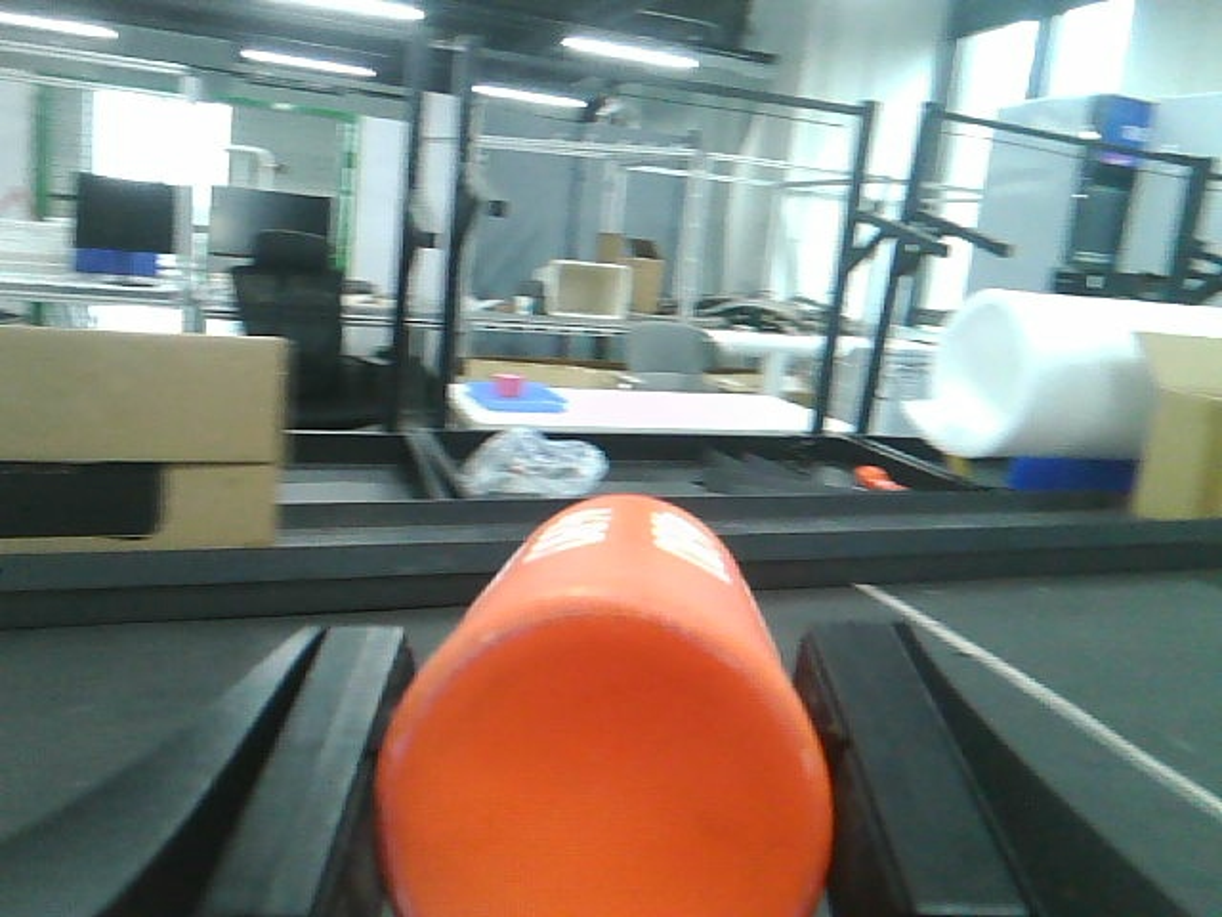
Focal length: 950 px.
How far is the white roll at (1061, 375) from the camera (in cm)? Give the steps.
Actual span ≈ 28.8 cm
Edge pixels: (1054, 458), (1068, 296)
Span in pixels = √((1068 - 1054)² + (458 - 296)²) = 163 px
Distance = focal length · actual span / span in pixels = 950 · 28.8 / 163 = 167.9 cm
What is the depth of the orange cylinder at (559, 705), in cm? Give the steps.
Actual span ≈ 4.3 cm
Edge pixels: (400, 705), (802, 705)
Span in pixels = 802 - 400 = 402 px
Distance = focal length · actual span / span in pixels = 950 · 4.3 / 402 = 10.2 cm
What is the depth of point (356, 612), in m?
0.948
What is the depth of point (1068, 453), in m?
1.710
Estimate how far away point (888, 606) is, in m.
1.153
